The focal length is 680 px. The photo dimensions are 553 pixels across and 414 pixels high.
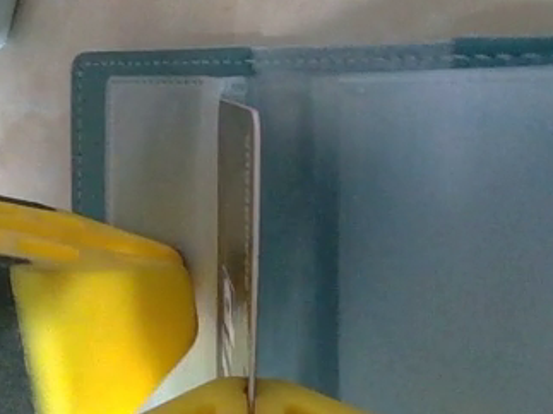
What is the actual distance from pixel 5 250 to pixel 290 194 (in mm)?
49

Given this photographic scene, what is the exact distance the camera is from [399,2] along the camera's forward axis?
10.1 centimetres

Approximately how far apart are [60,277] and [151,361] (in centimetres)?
2.6

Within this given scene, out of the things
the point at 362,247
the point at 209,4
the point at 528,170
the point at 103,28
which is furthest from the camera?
the point at 103,28

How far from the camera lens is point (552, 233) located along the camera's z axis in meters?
0.09

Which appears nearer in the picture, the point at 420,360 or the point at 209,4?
the point at 420,360

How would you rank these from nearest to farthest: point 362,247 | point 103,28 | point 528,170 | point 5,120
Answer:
point 528,170
point 362,247
point 103,28
point 5,120

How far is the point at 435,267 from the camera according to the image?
102 mm

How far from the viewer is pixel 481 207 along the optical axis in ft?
0.32

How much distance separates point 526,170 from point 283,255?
4.9cm

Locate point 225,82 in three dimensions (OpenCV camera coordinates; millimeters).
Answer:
(-10, -24, 130)

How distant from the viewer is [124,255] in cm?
12.2

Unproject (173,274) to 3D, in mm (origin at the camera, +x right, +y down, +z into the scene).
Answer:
(-19, 12, 124)

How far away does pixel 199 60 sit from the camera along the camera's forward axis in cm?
13.6

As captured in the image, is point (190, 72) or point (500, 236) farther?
point (190, 72)

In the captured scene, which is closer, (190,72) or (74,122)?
(190,72)

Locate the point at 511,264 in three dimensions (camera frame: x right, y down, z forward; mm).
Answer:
(32, 8, 94)

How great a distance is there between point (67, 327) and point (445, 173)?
0.197 feet

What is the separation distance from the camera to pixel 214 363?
0.459 feet

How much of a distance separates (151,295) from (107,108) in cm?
6.3

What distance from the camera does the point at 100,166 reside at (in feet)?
0.54

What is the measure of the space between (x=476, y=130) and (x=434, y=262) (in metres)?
0.02

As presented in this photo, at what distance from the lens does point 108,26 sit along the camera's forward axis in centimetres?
16.1
